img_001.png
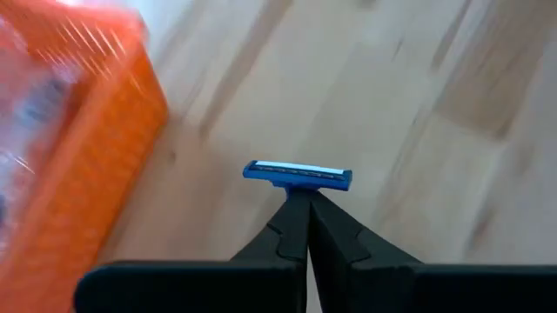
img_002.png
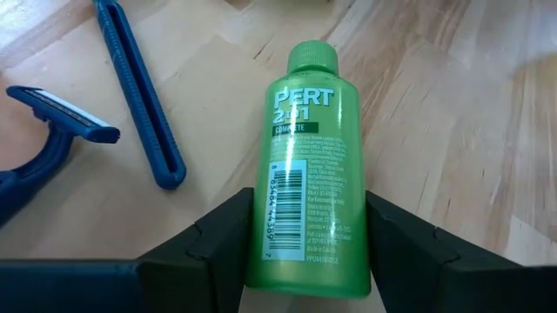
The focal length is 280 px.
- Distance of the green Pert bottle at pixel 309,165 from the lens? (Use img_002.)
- By my estimate, the green Pert bottle at pixel 309,165 is 3 in from the camera.
